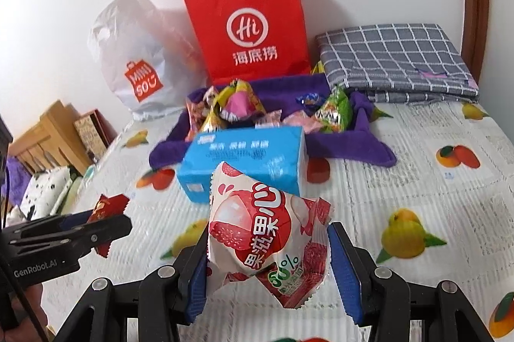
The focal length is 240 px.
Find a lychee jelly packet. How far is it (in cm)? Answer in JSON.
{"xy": [266, 233], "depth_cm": 9.2}
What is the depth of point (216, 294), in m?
0.210
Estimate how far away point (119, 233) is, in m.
0.151
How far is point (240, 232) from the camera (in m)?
0.092
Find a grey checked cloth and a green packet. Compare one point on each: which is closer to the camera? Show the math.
Grey checked cloth: at (394, 62), depth ≈ 40.9 cm
Green packet: at (334, 114), depth ≈ 34.2 cm
Compare the depths: 34.2 < 40.9
Closer: green packet
